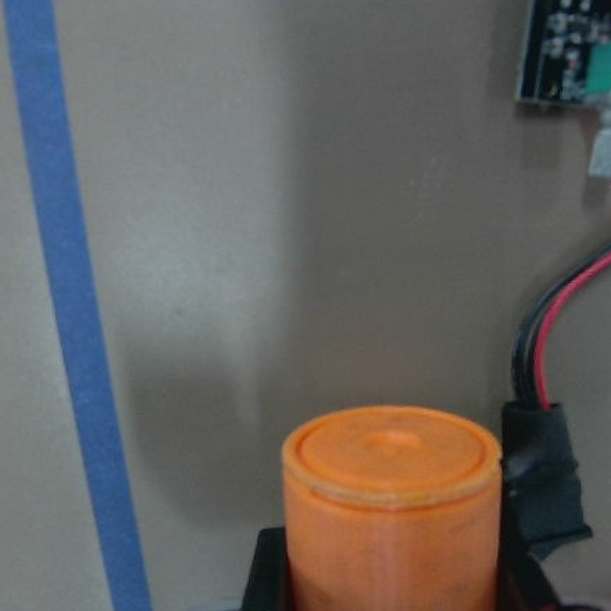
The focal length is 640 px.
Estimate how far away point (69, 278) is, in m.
0.147
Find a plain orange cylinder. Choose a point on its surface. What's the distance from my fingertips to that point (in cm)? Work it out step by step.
Where the fingertips would meet: pixel (386, 564), depth ~ 16.0 cm
Plain orange cylinder: pixel (393, 487), depth ~ 11.8 cm
Forward = object depth - fingertip depth = 11.8 - 16.0 = -4.2 cm
Right of the fingertips ~ -0.2 cm
Down from the fingertips ~ -2.9 cm
Total distance = sqrt(forward**2 + right**2 + down**2) = sqrt((-4.2)**2 + (-0.2)**2 + (-2.9)**2) = 5.1 cm
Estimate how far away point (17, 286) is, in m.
0.146
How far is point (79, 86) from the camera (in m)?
0.137
